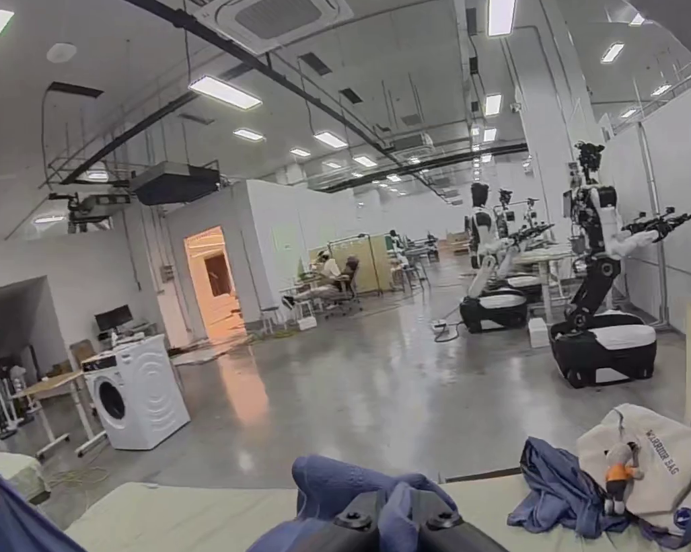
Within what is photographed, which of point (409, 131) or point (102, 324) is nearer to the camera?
point (102, 324)

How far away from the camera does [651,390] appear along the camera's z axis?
5.543 feet

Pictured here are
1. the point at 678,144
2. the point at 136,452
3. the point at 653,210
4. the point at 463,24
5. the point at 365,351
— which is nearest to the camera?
the point at 678,144

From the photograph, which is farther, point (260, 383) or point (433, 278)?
point (433, 278)

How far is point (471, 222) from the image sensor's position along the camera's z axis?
3.829m

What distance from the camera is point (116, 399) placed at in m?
2.746

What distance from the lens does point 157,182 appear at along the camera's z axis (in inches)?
258.64

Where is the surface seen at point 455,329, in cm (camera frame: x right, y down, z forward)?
(123.0, 58.8, 411.9)

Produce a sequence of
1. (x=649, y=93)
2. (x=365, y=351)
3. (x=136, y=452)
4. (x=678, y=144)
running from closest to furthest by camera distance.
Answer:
(x=678, y=144), (x=136, y=452), (x=365, y=351), (x=649, y=93)

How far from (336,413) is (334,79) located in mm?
6806

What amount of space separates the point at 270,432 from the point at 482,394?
1550 mm

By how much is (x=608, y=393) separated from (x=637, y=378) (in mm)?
268

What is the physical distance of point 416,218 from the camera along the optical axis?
24.757 ft

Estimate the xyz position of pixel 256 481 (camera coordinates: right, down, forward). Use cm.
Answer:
(-54.5, 115.1, 194.4)

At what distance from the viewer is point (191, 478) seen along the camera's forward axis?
2.108 metres

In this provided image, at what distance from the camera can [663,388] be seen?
1.647 metres

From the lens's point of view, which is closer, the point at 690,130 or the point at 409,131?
the point at 690,130

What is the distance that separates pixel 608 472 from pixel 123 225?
29.944 ft

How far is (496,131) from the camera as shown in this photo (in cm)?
691.9

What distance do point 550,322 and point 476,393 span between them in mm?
1291

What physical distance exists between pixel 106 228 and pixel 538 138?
27.150ft

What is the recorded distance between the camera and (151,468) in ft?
7.760

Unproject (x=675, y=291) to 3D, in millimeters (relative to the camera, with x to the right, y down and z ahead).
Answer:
(2548, 8, 2233)
